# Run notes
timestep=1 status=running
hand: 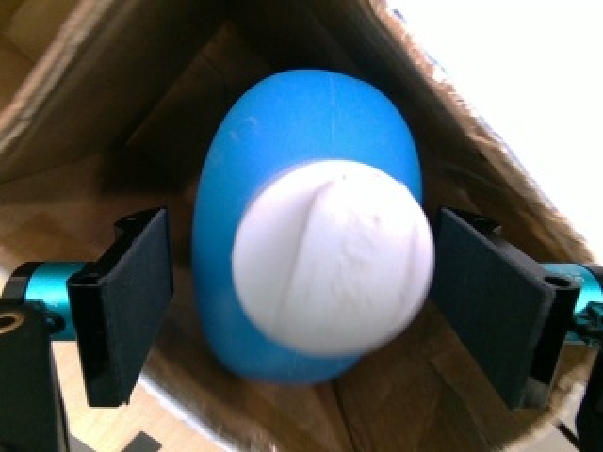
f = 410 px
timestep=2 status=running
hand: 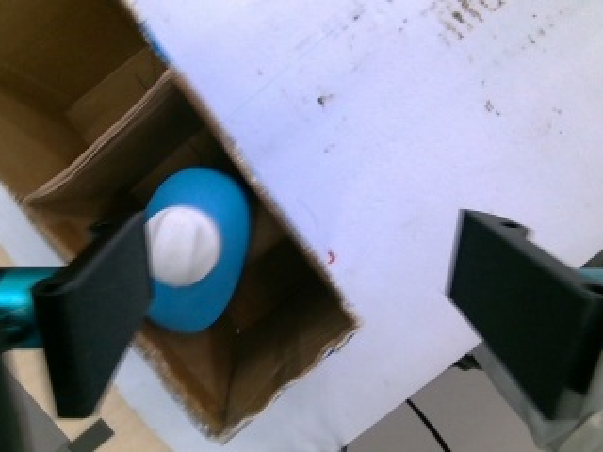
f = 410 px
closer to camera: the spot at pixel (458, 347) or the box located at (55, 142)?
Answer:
The box located at (55, 142)
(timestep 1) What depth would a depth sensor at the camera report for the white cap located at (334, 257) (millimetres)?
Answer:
83 mm
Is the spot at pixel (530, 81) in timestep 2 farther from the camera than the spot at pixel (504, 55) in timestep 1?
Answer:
Yes
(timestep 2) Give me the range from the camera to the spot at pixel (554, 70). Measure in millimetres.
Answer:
370 mm
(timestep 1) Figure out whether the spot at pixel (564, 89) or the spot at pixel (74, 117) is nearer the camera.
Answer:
The spot at pixel (74, 117)
